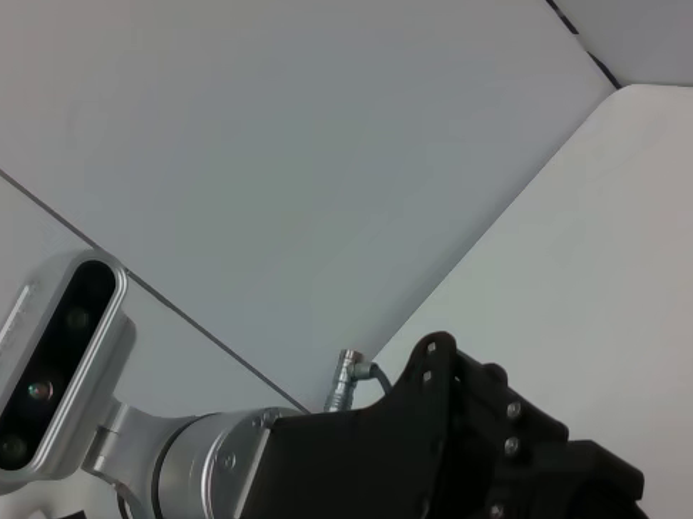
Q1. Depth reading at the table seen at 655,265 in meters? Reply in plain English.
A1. Roughly 0.582 m from the viewpoint.

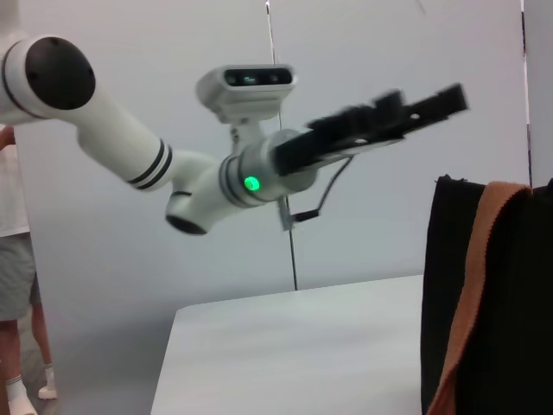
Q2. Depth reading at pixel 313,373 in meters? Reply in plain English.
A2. Roughly 0.529 m from the viewpoint.

